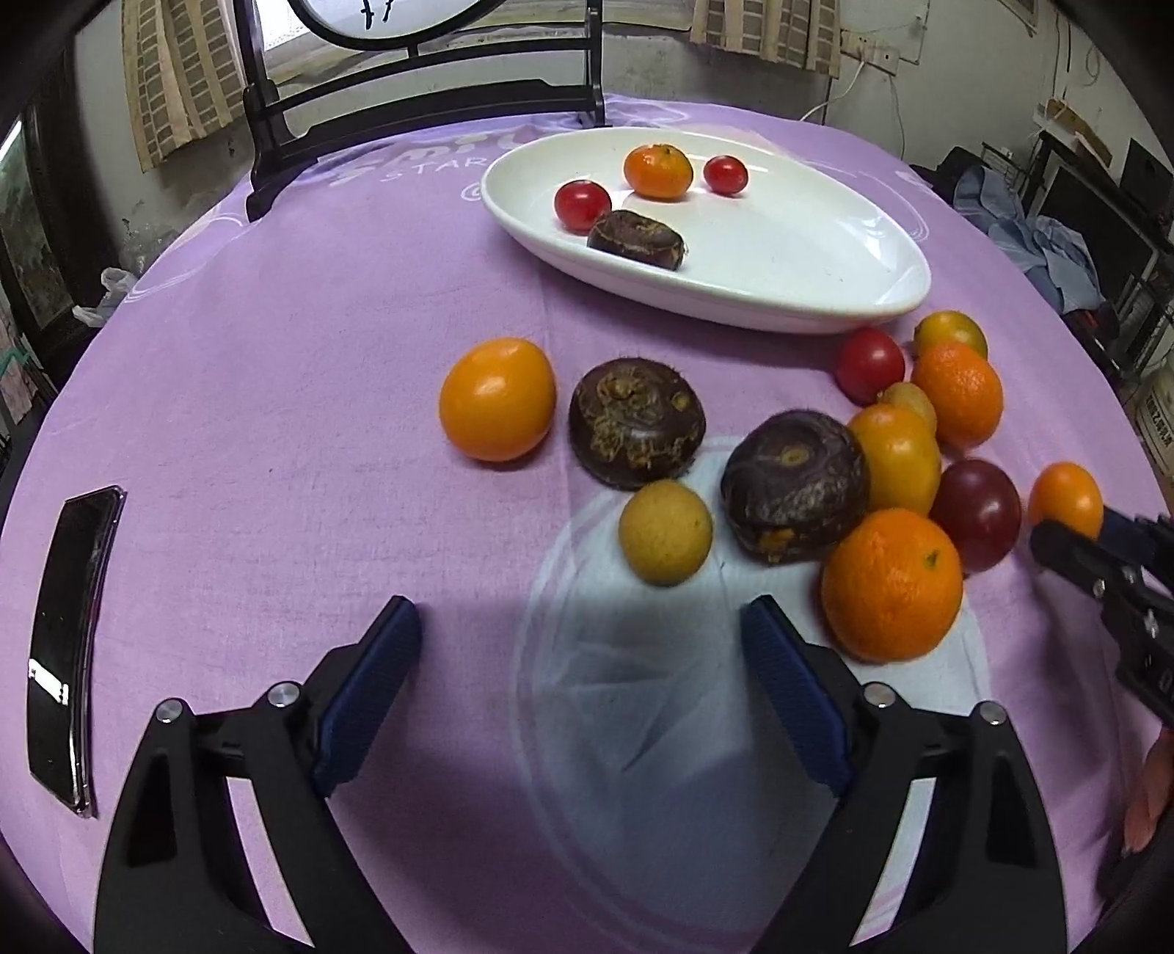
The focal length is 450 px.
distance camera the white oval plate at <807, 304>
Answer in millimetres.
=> The white oval plate at <807, 304> sits about 133 millimetres away.
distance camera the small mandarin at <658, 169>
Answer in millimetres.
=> The small mandarin at <658, 169> sits about 219 millimetres away.
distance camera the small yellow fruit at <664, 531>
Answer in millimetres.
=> The small yellow fruit at <664, 531> sits about 109 millimetres away.
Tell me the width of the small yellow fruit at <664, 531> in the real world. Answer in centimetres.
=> Something like 2.5 centimetres.
